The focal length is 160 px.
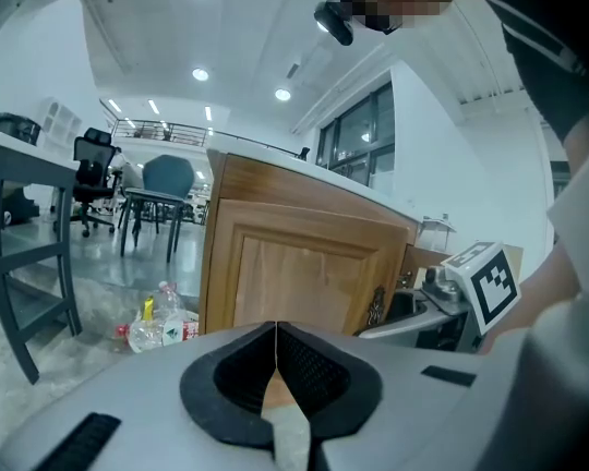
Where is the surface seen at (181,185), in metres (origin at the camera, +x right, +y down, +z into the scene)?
(-0.891, -0.408, 1.107)

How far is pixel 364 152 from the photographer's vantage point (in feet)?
12.350

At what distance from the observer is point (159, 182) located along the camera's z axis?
1018mm

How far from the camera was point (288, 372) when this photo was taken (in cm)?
8.6

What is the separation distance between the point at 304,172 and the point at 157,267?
1005mm

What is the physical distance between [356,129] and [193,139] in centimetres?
560.5

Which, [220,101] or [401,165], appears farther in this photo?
[220,101]

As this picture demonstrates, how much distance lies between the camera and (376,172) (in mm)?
3572

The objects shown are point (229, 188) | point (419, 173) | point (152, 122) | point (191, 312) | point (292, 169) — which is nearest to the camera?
point (229, 188)

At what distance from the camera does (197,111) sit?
15.608 feet

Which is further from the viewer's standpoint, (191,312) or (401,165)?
(401,165)

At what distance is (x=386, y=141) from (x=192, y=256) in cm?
416.3

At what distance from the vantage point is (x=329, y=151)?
5.261m

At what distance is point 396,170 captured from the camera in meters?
2.737

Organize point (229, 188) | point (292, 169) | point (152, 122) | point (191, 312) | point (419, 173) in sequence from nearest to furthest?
point (229, 188), point (292, 169), point (191, 312), point (419, 173), point (152, 122)

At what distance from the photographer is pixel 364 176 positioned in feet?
12.539

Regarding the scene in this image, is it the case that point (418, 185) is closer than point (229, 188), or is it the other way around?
point (229, 188)

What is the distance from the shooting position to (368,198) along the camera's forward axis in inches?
14.72

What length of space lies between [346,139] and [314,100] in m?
1.936

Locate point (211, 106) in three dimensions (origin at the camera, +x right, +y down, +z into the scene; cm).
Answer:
(-301.6, -497.8, 484.5)

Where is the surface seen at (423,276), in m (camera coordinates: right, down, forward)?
(0.383, 0.116, 0.420)

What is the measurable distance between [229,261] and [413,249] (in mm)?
519

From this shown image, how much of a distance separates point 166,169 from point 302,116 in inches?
252.85
